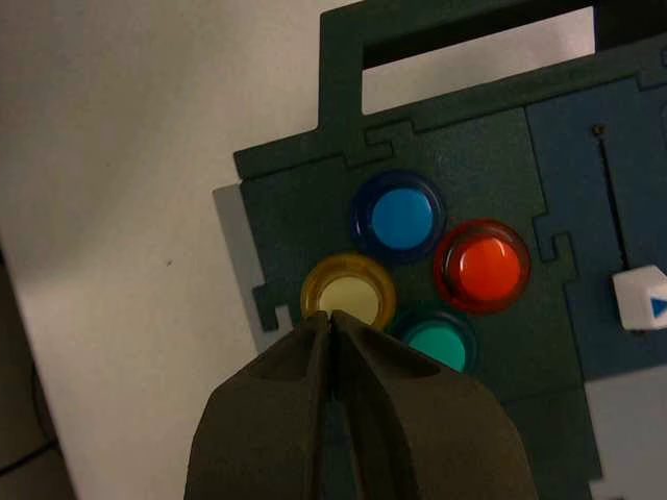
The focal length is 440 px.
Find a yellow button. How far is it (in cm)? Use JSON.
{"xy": [347, 291], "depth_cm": 14.9}
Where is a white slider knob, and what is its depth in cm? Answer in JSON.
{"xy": [646, 300], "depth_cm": 13.7}
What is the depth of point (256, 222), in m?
0.155
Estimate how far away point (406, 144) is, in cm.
14.9
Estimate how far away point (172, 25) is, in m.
0.233
